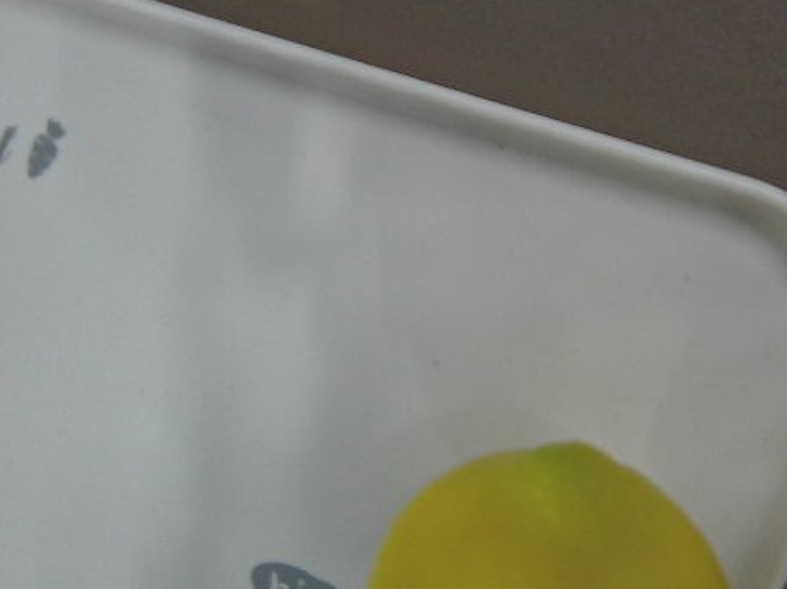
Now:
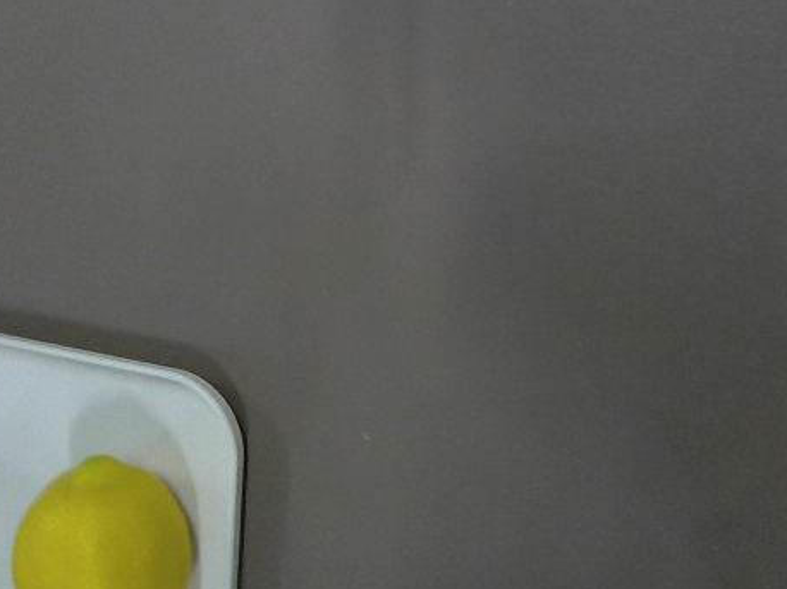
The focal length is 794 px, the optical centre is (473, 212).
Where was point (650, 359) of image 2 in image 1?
out of view
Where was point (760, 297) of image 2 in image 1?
out of view
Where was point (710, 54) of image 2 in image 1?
out of view
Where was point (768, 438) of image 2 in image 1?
out of view
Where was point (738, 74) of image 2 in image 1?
out of view
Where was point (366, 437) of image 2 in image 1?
out of view
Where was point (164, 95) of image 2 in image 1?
out of view
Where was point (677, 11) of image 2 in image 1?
out of view
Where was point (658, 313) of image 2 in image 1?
out of view
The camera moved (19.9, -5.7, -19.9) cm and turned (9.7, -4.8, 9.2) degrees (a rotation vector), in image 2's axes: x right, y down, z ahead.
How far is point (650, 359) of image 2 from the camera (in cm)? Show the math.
Match in image 1: out of view, so can't triangulate
Depth by eye ≈ 29.2 cm
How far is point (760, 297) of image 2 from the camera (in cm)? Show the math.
Match in image 1: out of view, so can't triangulate
Depth by eye ≈ 27.9 cm
